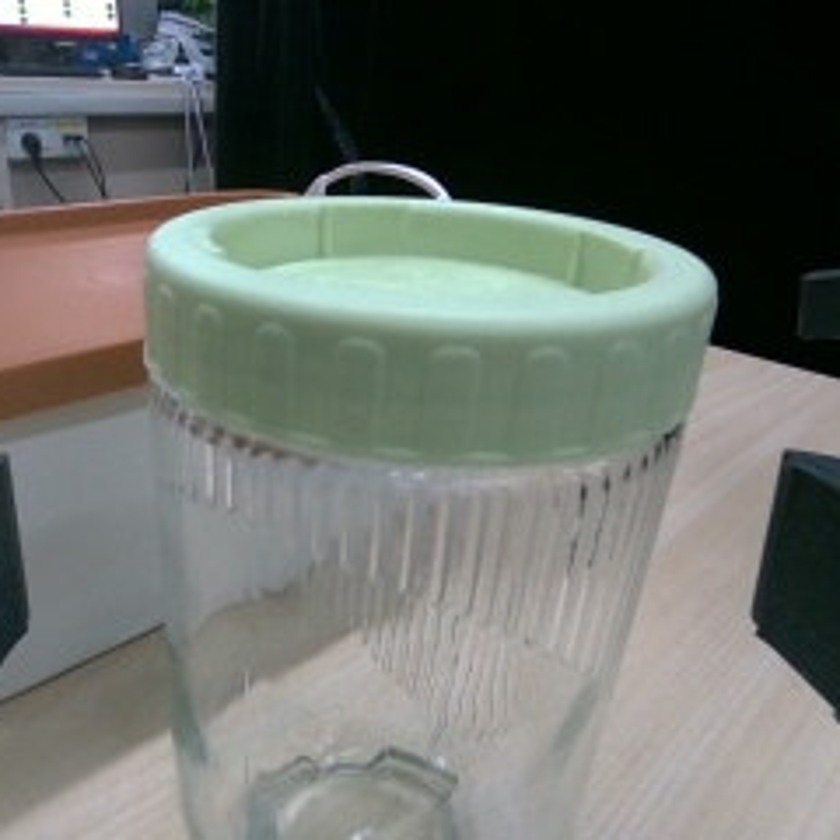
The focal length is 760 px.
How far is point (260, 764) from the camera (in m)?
0.112
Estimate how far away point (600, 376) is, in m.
0.080
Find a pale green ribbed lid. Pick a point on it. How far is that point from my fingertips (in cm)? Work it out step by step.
Where the fingertips would meet: at (389, 470), depth ~ 11.4 cm
Pale green ribbed lid: at (414, 330), depth ~ 7.7 cm
Ahead = object depth - fingertip depth = 7.7 - 11.4 = -3.7 cm
Right of the fingertips ~ -0.1 cm
Down from the fingertips ~ -1.6 cm
Straight-line distance = sqrt(ahead**2 + right**2 + down**2) = sqrt((-3.7)**2 + (-0.1)**2 + (-1.6)**2) = 4.0 cm
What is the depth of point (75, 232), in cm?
33.1
